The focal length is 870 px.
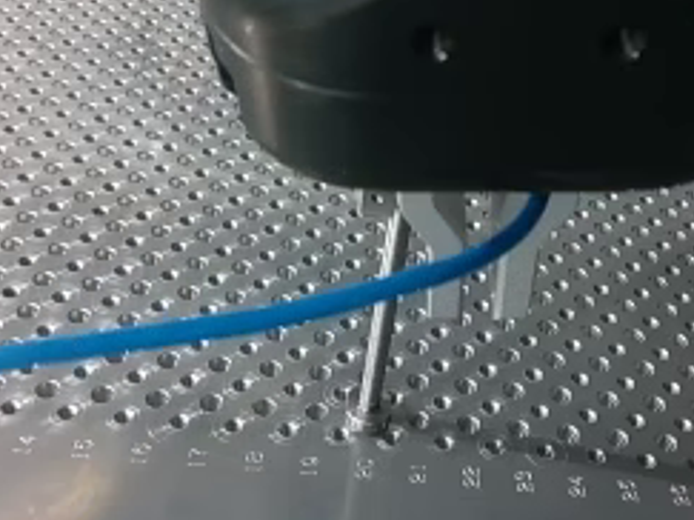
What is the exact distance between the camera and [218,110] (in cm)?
49.9

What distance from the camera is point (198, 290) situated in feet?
1.260

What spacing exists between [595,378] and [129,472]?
0.190m

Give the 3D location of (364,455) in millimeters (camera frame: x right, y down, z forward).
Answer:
(6, 73, 323)

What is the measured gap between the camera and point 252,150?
47.2cm

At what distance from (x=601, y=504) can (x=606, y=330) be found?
9.7 cm

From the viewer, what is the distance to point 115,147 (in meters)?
0.461

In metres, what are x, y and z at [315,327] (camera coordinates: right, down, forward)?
(-0.013, 0.029, 0.372)

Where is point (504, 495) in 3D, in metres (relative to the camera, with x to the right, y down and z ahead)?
(0.057, 0.086, 0.314)

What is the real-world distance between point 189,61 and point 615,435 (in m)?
0.342

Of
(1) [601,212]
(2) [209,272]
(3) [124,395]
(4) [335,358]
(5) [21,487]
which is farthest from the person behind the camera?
(1) [601,212]

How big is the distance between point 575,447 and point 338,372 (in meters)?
0.098

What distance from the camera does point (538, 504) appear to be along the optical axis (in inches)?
12.28

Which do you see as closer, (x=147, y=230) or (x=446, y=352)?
(x=446, y=352)

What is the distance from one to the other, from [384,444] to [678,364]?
0.142 meters

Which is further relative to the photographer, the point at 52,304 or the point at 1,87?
the point at 1,87

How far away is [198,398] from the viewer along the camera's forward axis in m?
0.338

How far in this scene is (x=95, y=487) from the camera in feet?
0.997

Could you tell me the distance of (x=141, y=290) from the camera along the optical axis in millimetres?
381

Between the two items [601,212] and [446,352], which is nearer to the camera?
[446,352]

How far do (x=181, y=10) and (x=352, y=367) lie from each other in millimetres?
336

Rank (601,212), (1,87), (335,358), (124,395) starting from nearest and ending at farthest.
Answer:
(124,395) → (335,358) → (601,212) → (1,87)

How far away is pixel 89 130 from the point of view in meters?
0.471
